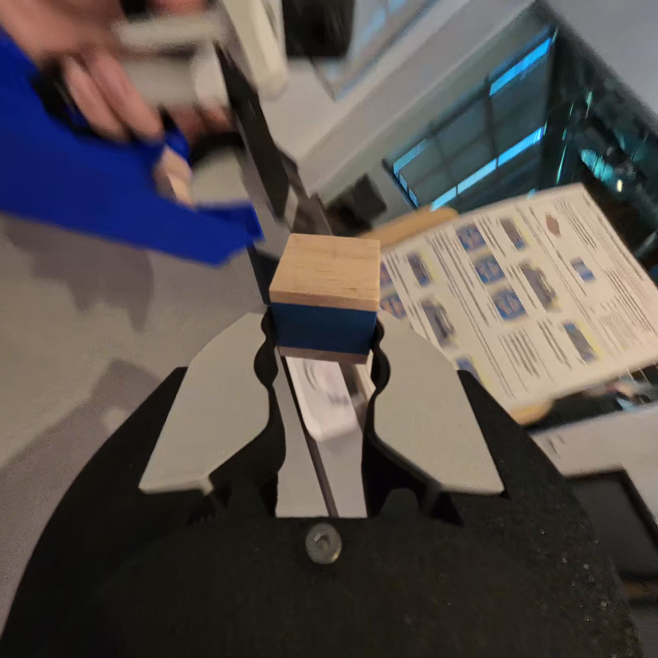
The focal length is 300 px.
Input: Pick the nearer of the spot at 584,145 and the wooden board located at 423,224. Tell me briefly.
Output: I'd say the wooden board located at 423,224.
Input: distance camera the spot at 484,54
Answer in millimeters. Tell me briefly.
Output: The spot at 484,54 sits about 2796 mm away.
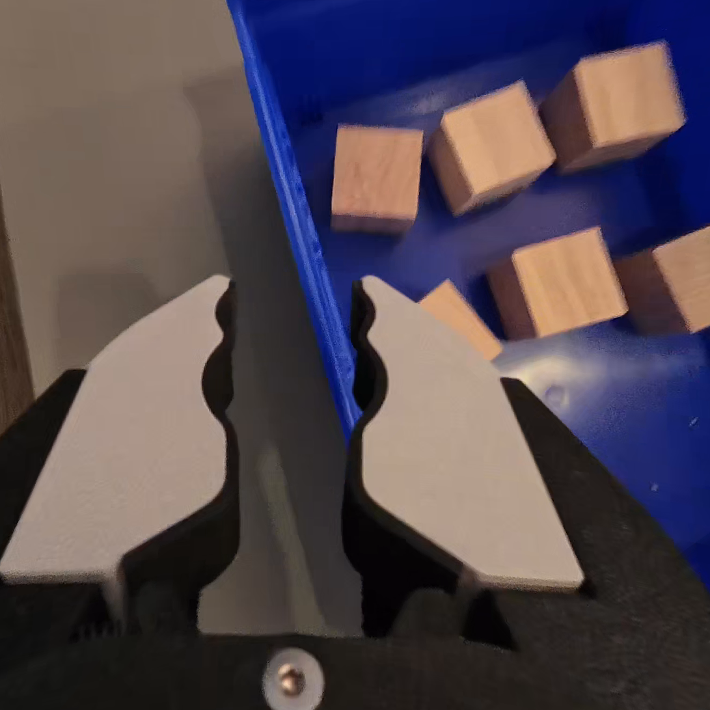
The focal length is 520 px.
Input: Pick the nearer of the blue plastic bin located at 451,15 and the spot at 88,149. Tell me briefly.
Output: I'd say the blue plastic bin located at 451,15.
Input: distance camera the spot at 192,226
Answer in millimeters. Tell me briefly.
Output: The spot at 192,226 sits about 268 mm away.
